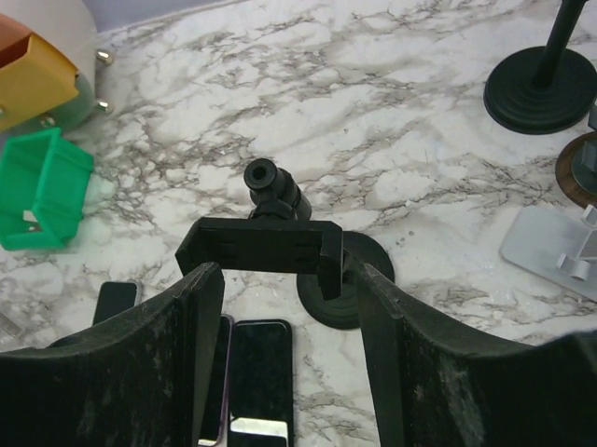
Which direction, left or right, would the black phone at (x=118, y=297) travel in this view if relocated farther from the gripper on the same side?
left
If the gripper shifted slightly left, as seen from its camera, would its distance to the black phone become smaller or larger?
smaller
